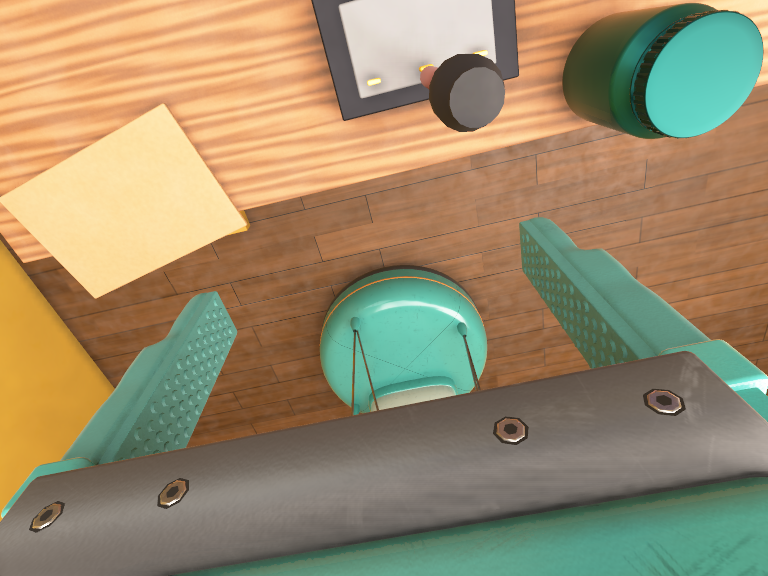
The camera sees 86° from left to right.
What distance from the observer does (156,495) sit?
0.062 m

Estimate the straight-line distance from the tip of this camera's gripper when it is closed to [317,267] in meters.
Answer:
1.193

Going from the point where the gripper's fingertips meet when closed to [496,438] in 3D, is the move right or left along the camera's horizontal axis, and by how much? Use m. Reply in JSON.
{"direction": "right", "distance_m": 0.021}

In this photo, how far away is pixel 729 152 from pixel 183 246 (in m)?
1.461

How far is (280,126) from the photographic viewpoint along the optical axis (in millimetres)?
417

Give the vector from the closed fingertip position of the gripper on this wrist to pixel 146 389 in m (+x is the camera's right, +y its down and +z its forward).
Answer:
(-0.057, 0.030, -0.044)

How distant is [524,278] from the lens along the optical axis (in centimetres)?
137.5

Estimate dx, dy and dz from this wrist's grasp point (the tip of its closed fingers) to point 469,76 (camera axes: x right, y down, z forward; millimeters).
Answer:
(44, -93, 34)

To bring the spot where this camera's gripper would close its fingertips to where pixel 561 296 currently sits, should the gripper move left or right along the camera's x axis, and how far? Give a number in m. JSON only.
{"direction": "right", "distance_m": 0.055}

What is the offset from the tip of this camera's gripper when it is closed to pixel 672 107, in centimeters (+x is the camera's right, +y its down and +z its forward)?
(21.3, -12.7, 14.5)

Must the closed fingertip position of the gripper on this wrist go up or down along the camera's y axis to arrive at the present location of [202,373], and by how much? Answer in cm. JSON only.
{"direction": "down", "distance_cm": 3.0}

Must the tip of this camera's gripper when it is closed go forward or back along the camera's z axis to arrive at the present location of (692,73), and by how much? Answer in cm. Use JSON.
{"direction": "forward", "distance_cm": 13.4}

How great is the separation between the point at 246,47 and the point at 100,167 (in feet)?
0.646

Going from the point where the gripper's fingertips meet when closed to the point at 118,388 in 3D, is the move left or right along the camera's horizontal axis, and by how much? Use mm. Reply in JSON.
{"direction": "left", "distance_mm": 67}

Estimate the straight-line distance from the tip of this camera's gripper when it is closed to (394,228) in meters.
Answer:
1.131

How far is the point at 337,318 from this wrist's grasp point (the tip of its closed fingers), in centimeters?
109.6

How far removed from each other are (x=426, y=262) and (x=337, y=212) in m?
0.326

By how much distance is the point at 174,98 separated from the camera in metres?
0.401

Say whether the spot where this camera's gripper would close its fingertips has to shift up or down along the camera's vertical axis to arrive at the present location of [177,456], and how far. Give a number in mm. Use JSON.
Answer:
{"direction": "down", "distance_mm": 31}

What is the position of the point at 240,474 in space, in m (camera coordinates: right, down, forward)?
(-0.021, 0.028, 0.062)
